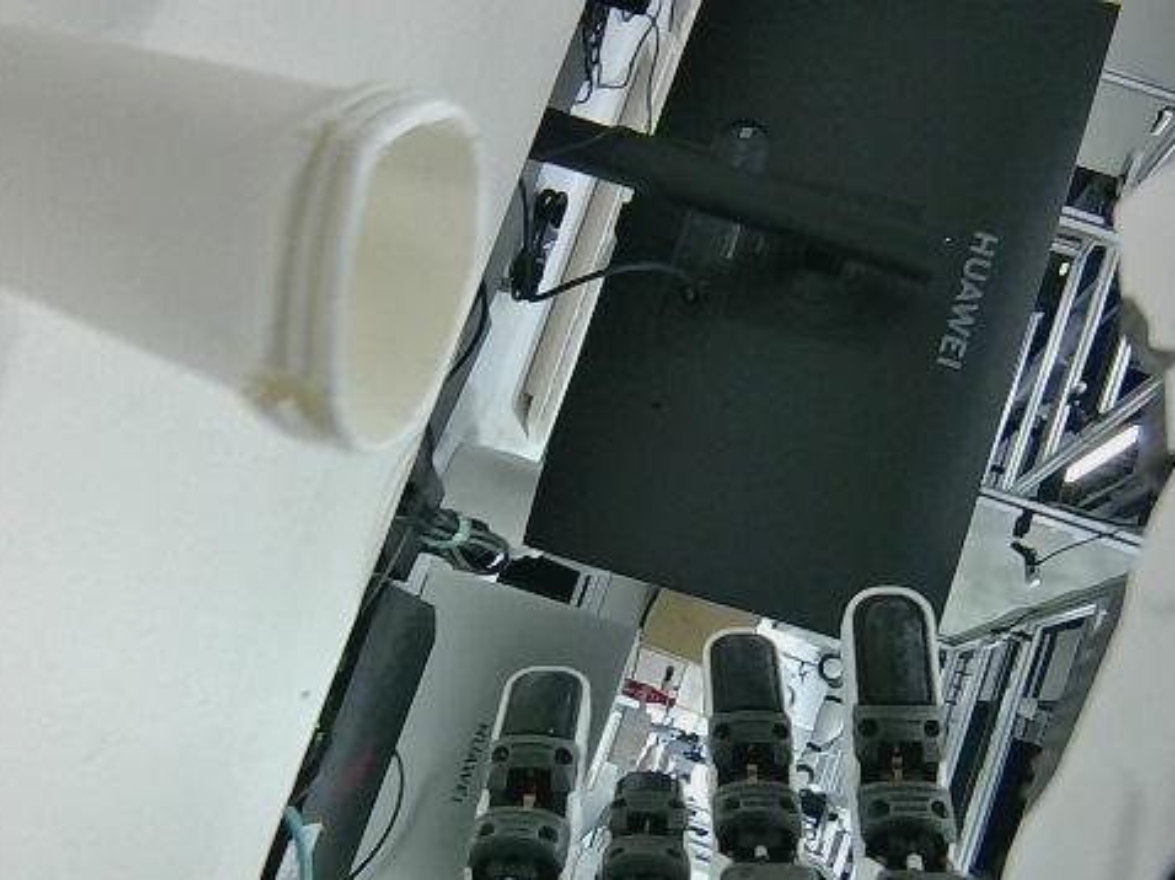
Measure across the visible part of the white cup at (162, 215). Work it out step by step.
Real size ≈ 5.8 cm
Edges: (141, 345), (188, 59)
Size in the image = √((188 - 141)² + (345 - 59)²) = 290 px
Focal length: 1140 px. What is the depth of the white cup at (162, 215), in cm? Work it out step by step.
Depth = focal length · real size / size in the image = 1140 · 5.8 / 290 = 22.8 cm
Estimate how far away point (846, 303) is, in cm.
83.9
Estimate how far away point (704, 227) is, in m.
0.86
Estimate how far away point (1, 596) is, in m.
0.34
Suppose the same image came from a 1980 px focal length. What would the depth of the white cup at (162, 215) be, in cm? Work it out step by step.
Depth = focal length · real size / size in the image = 1980 · 5.8 / 290 = 39.6 cm
